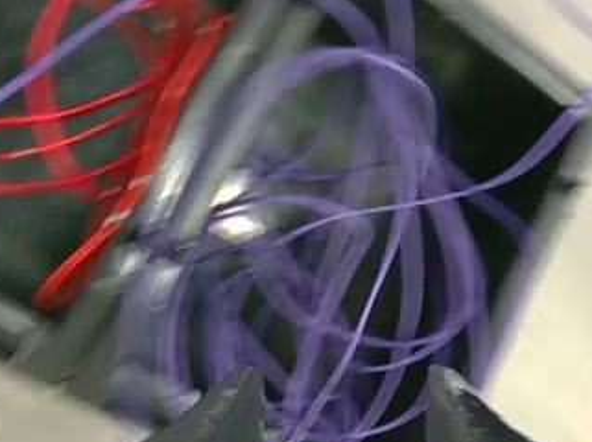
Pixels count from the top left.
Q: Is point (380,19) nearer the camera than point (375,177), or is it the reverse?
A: point (380,19)
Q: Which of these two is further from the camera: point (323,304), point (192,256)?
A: point (323,304)
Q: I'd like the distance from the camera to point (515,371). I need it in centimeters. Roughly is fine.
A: 33 cm
